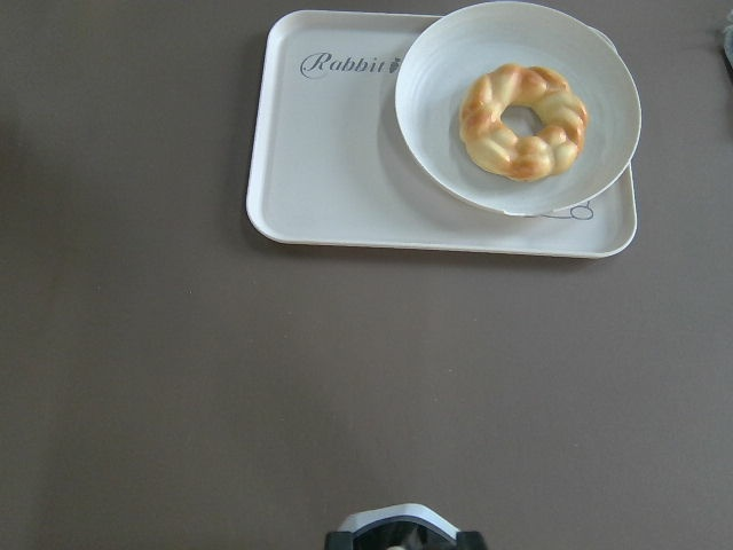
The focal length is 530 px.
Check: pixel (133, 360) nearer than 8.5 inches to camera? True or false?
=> false
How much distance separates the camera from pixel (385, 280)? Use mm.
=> ~411 millimeters
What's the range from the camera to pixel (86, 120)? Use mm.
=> ~447 millimeters
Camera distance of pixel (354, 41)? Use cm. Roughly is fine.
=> ~47 centimeters
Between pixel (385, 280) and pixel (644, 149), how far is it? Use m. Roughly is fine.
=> ~0.25 meters
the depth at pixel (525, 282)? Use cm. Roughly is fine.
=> ~41 centimeters
